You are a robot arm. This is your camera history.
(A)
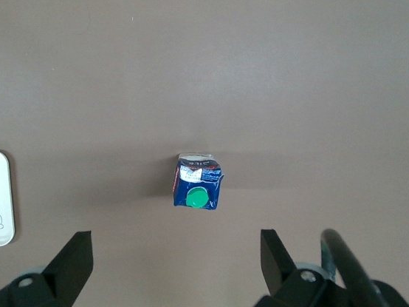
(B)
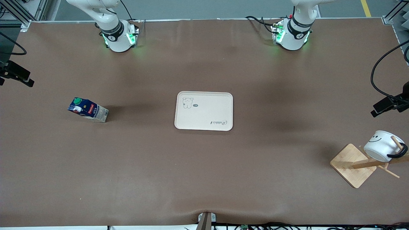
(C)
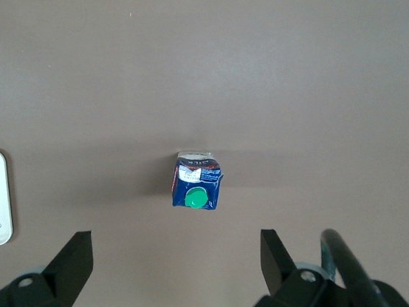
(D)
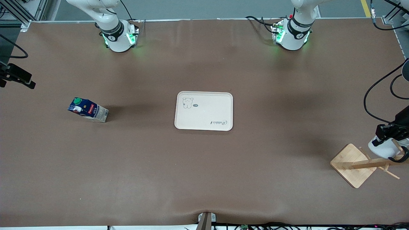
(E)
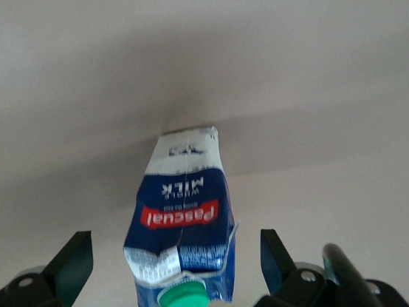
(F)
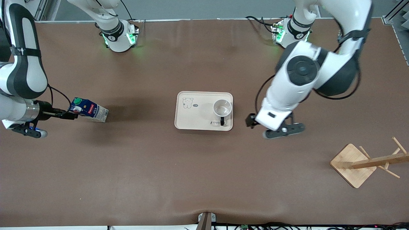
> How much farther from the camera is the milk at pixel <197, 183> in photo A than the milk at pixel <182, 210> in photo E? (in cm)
23.0cm
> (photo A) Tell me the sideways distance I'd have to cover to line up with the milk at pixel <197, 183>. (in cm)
1.7cm to the right
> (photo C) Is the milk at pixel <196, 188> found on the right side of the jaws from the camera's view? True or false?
True
